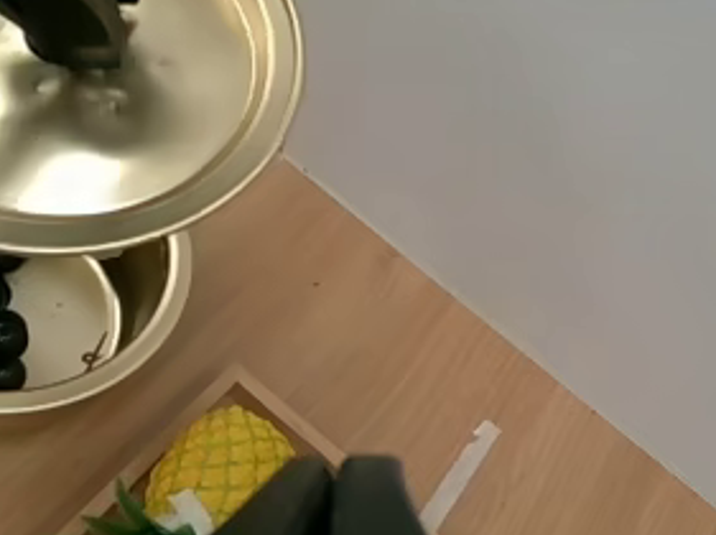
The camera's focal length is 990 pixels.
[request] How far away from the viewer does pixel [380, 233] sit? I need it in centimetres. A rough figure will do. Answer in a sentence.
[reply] In this image, the depth of pixel [380, 233] is roughly 62 centimetres.
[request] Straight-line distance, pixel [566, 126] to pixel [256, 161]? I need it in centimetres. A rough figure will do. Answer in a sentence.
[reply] Pixel [256, 161] lies at a distance from pixel [566, 126] of about 20 centimetres.
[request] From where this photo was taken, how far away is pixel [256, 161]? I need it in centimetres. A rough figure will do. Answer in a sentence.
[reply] Judging by eye, pixel [256, 161] is 36 centimetres from the camera.
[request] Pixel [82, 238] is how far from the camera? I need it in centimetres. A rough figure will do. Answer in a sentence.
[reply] Judging by eye, pixel [82, 238] is 34 centimetres from the camera.
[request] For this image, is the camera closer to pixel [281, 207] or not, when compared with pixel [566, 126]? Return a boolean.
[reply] False
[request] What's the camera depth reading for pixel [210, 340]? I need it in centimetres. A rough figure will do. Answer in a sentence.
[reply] The image puts pixel [210, 340] at a depth of 54 centimetres.
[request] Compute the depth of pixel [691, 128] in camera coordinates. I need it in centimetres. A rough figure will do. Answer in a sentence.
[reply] Pixel [691, 128] has a depth from the camera of 45 centimetres.
